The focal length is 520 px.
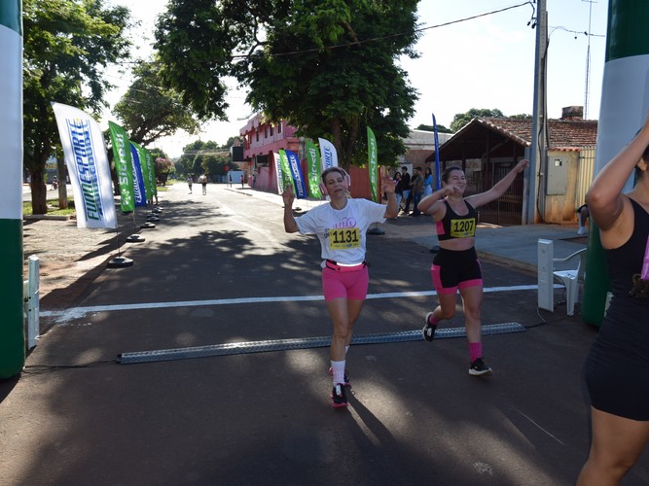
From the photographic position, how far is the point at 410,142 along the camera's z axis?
127ft

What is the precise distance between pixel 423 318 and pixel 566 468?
348 centimetres

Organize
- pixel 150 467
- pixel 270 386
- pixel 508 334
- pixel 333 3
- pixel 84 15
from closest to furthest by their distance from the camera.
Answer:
pixel 150 467 < pixel 270 386 < pixel 508 334 < pixel 84 15 < pixel 333 3

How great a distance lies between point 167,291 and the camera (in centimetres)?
832

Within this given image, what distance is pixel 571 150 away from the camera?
56.9 feet

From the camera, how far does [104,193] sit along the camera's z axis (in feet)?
29.5

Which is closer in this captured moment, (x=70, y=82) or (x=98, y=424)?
(x=98, y=424)

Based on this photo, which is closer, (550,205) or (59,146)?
(550,205)

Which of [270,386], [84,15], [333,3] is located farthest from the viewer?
[333,3]

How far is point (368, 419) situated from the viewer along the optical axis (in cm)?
387

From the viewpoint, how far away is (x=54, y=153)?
22.9 meters

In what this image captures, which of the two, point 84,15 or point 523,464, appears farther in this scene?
point 84,15

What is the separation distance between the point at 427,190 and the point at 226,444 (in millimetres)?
19484

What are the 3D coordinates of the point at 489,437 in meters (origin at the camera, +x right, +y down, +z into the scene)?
(1.14, 1.34, 3.58)

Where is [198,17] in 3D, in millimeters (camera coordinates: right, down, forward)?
(-4414, -7924, 18380)

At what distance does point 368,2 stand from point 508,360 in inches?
677

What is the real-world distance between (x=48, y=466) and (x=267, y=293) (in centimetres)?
496

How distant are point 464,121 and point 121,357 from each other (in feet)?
251

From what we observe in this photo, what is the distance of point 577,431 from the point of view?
12.2 feet

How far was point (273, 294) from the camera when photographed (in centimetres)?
803

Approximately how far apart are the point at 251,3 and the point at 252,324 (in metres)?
17.4

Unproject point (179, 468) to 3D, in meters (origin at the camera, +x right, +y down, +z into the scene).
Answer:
(-0.89, 1.39, 3.21)

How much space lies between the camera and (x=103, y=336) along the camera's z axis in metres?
5.90
